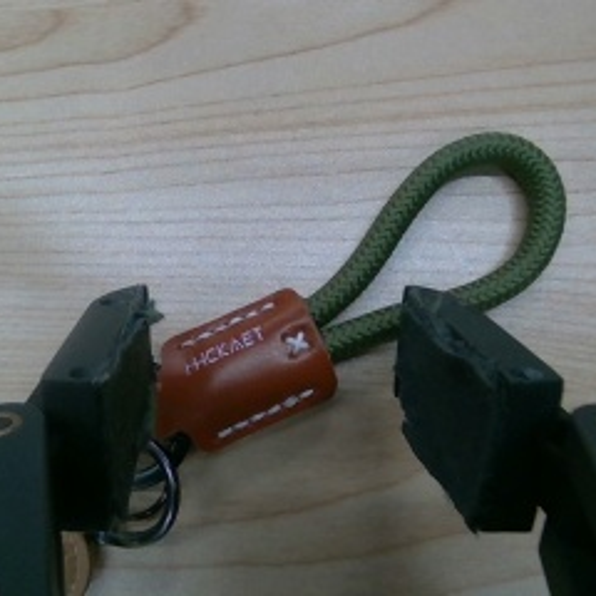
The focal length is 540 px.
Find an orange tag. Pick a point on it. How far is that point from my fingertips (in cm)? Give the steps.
Where the fingertips would meet: at (275, 329), depth ≈ 11.2 cm
Orange tag: at (247, 366), depth ≈ 11.1 cm
Forward = object depth - fingertip depth = 11.1 - 11.2 = -0.1 cm
Right of the fingertips ≈ -0.6 cm
Down from the fingertips ≈ 0.8 cm
Total distance = √(forward² + right² + down²) = √((-0.1)² + (-0.6)² + 0.8²) = 1.0 cm
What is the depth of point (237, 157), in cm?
13.0
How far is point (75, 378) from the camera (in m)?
0.069
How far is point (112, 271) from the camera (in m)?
0.129
